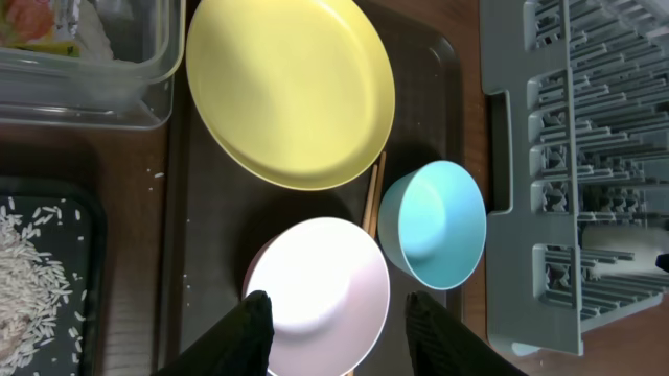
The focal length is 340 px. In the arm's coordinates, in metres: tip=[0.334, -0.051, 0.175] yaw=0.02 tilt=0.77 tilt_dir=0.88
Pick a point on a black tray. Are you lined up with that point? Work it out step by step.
Black tray: pixel (36, 193)
Where the gripper would land if lowered straight down: (203, 253)
Offset right in the image ≈ -0.097 m
Offset up in the image ≈ 0.040 m
Image right, in the arm's axes = (cos(yaw), sin(yaw)) = (cos(0.02), sin(0.02)) = (1.000, 0.020)
Image up, in the arm's axes = (-sin(yaw), cos(yaw)) = (-0.020, 1.000)
Move = offset right × image right + offset up × image up = -0.097 × (1.000, 0.020) + 0.040 × (-0.020, 1.000) = (-0.098, 0.038) m
Goal = tip + move = (0.334, -0.051) + (-0.098, 0.038) = (0.236, -0.013) m
Distance to move = √((-0.098)² + 0.038²) = 0.105 m
Lined up (within 0.02 m)? 0.105 ≥ 0.02, so no
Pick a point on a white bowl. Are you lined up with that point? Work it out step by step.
White bowl: pixel (319, 269)
Where the gripper would land if lowered straight down: (203, 253)
Offset right in the image ≈ 0.094 m
Offset up in the image ≈ -0.017 m
Image right, in the arm's axes = (cos(yaw), sin(yaw)) = (cos(0.02), sin(0.02)) = (1.000, 0.020)
Image up, in the arm's axes = (-sin(yaw), cos(yaw)) = (-0.020, 1.000)
Move = offset right × image right + offset up × image up = 0.094 × (1.000, 0.020) + (-0.017) × (-0.020, 1.000) = (0.094, -0.015) m
Goal = tip + move = (0.334, -0.051) + (0.094, -0.015) = (0.428, -0.066) m
Distance to move = √(0.094² + (-0.015)²) = 0.095 m
Lined up (within 0.02 m)? 0.095 ≥ 0.02, so no
